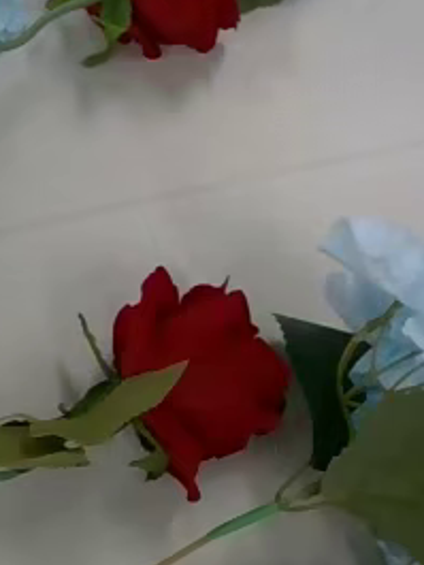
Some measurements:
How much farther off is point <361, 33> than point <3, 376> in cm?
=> Just about 11.2 cm.
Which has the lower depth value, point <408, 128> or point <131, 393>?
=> Point <131, 393>, by the look of it.
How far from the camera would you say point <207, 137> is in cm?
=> I'd say 44.9 cm.
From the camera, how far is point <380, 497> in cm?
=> About 32.1 cm.
